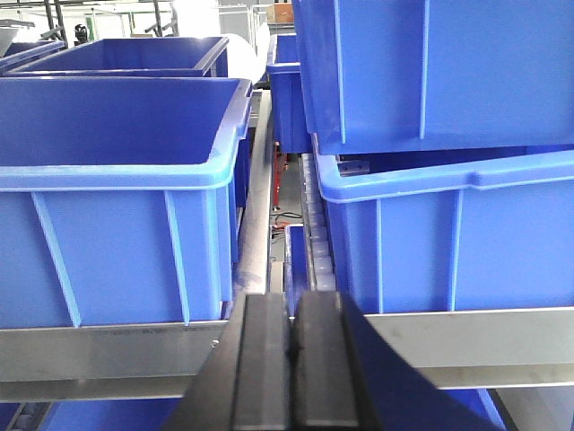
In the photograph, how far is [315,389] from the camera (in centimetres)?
7.9

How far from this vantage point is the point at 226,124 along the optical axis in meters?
0.44

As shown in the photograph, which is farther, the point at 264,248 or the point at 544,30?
the point at 264,248

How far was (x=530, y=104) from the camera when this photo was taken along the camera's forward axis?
37.4 cm

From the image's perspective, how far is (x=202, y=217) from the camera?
35.3cm

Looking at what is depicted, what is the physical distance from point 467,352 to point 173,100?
1.576 ft

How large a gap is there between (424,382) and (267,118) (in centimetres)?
101.3

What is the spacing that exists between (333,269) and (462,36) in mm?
286

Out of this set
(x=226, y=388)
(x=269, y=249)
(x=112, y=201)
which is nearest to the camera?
(x=226, y=388)

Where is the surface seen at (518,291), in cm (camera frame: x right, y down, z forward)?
(21.6, 8.4, 41.2)

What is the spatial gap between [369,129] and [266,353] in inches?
12.81

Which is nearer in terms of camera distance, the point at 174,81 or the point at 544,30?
the point at 544,30

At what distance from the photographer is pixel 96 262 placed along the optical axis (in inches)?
14.62

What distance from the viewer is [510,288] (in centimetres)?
41.1

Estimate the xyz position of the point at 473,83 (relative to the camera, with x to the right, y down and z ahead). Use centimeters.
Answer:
(15.5, -9.7, 36.7)

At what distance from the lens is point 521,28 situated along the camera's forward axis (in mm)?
346

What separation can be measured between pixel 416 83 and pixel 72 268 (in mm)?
327

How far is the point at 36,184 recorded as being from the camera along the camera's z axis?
326 millimetres

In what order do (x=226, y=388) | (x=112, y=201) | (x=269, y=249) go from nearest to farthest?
(x=226, y=388) < (x=112, y=201) < (x=269, y=249)

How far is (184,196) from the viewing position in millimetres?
345

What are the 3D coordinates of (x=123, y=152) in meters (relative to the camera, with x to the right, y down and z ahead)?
(-0.240, -0.072, 0.651)

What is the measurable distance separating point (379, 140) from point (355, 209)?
0.07 metres

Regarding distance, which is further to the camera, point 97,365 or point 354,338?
point 97,365
